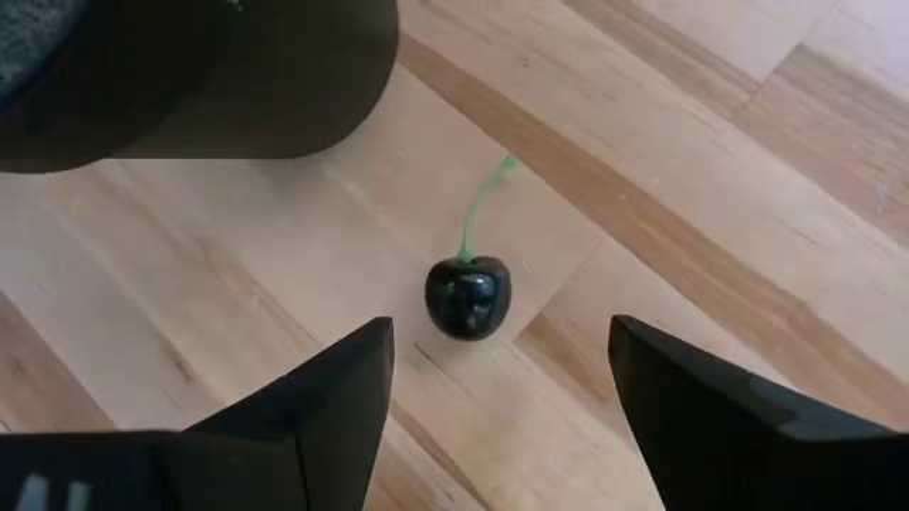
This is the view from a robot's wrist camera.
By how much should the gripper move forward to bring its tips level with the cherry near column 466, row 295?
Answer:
Still 1.9 cm.
